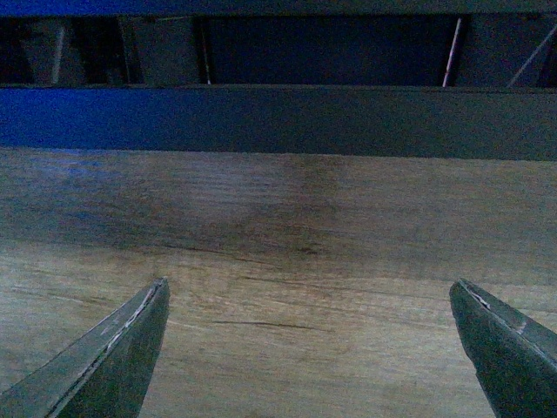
**What depth would a depth sensor at the camera report for pixel (x=242, y=183)?
a) 20 cm
b) 39 cm**
a

**What depth would a depth sensor at the camera report for the wood-grain panel at (x=279, y=244)?
a) 41 cm
b) 21 cm
c) 11 cm**
b

**What depth would a depth sensor at the camera report for pixel (x=355, y=247)?
a) 101 cm
b) 59 cm
c) 21 cm
d) 35 cm**
c

**What depth would a depth sensor at the camera report for pixel (x=342, y=213)?
a) 10 cm
b) 39 cm
c) 20 cm
d) 5 cm**
c

**What depth would a depth sensor at the camera report for pixel (x=358, y=170)?
a) 12 cm
b) 45 cm
c) 19 cm
d) 29 cm**
c

